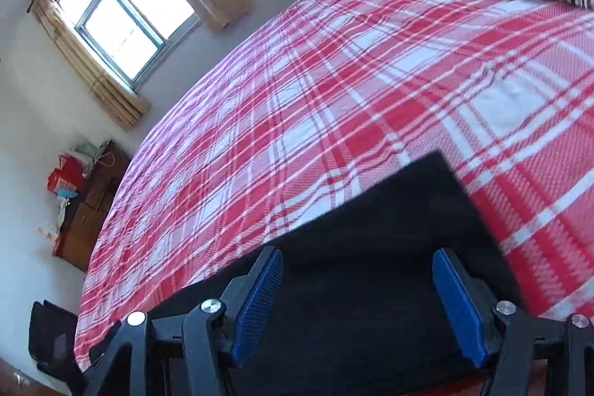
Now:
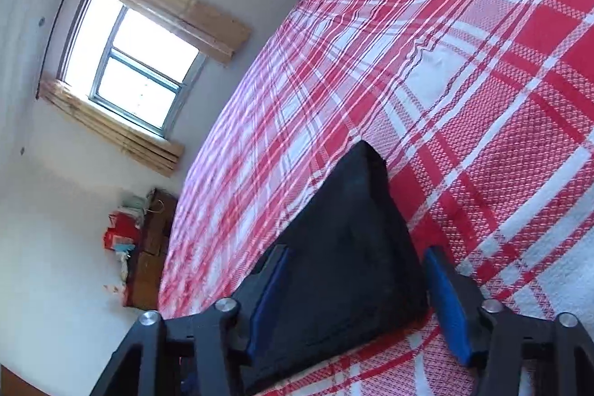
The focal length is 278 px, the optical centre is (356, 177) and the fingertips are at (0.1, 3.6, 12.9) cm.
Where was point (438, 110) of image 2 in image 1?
[515, 142]
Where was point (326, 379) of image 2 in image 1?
out of view
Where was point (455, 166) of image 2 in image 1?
[549, 204]
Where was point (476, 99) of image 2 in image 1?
[561, 143]
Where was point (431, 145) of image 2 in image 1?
[512, 175]
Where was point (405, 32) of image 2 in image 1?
[458, 52]
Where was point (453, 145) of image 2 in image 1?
[542, 182]
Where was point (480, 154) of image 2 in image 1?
[578, 198]
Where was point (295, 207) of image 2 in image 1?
[297, 204]
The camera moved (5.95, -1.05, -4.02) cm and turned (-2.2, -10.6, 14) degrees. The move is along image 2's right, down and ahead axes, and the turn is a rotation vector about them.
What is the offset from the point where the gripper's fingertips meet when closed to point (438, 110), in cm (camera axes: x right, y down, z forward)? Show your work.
Match in image 1: (515, 142)
Lens distortion: too large to triangulate
Depth by eye: about 15.7 cm
Right of the camera: about 4.9 cm
Down from the camera: about -4.0 cm
From the fingertips = (right, down, depth) - fingertips = (4.9, -4.0, 15.7) - (0.1, 3.6, 12.9) = (4.8, -7.6, 2.8) cm
Would the fingertips close on that exact spot? no
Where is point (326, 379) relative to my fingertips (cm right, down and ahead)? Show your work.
Match in image 1: out of view, so can't triangulate
Depth by eye: about 12.6 cm
Right of the camera: about -1.7 cm
Down from the camera: about 11.4 cm
From the fingertips = (right, down, depth) - fingertips = (-1.7, 11.4, 12.6) - (0.1, 3.6, 12.9) = (-1.8, 7.8, -0.3) cm
Would the fingertips close on that exact spot? no
